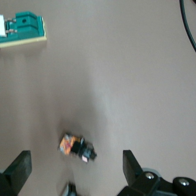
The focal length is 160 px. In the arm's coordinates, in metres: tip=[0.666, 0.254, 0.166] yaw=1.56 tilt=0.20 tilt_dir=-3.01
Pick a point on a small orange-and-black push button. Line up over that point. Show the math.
Small orange-and-black push button: at (77, 148)
Spot straight below the gripper: (83, 132)
Gap right in the picture: about -0.012 m
Gap up in the picture: about -0.027 m
Picture right, in the arm's axes = (cos(yaw), sin(yaw)) = (cos(1.56), sin(1.56)) = (0.011, 1.000)
Picture up, in the arm's axes = (-sin(yaw), cos(yaw)) = (-1.000, 0.011)
Move = gap right * picture right + gap up * picture up = -0.012 * (0.011, 1.000) + (-0.027) * (-1.000, 0.011) = (0.027, -0.012) m
Goal = tip + move = (0.666, 0.254) + (0.027, -0.012) = (0.693, 0.242) m
Length of the move = sqrt(0.027^2 + (-0.012)^2) = 0.030 m
Lined up to begin with (within 0.02 m)? 0.030 >= 0.02, so no
